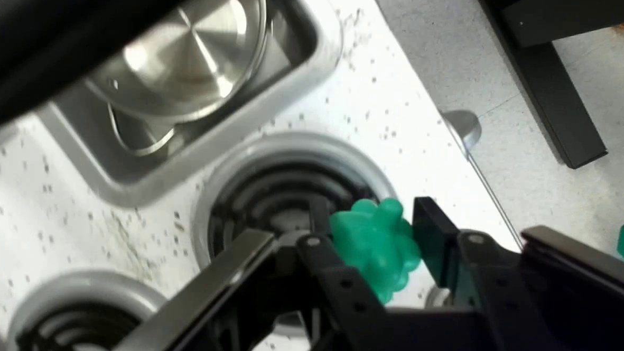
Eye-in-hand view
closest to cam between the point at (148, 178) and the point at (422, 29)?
point at (148, 178)
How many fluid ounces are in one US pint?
16 fluid ounces
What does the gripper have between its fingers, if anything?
It has a bumpy green object between its fingers.
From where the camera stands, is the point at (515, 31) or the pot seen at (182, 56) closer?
pot seen at (182, 56)
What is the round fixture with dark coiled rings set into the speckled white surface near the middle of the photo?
It is an electric coil stove burner.
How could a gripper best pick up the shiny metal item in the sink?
By its looped wire handle
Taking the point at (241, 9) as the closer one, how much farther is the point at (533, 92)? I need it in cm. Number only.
53.5
